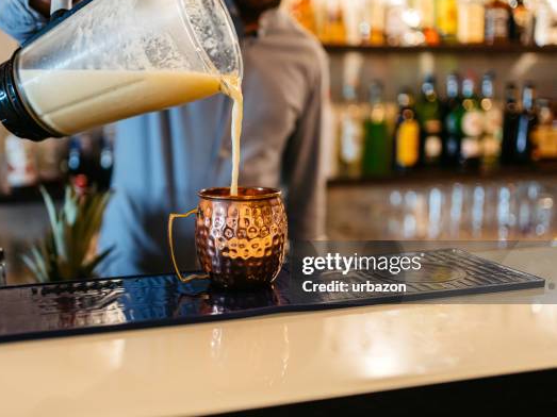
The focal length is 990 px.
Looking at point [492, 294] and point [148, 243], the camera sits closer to point [492, 294].
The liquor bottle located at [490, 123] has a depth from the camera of 2.7 meters.
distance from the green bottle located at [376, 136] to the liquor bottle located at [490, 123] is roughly 0.3 meters
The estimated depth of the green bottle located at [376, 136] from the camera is 2.6 meters.
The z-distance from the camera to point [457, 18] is 2.6 meters.
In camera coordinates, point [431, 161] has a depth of 2.6 meters.
